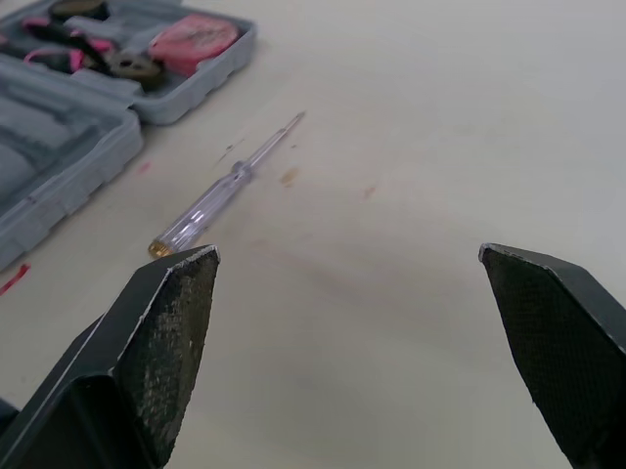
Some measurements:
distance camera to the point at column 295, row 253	7 in.
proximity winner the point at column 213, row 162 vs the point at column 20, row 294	The point at column 20, row 294.
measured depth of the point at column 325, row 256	7 in.
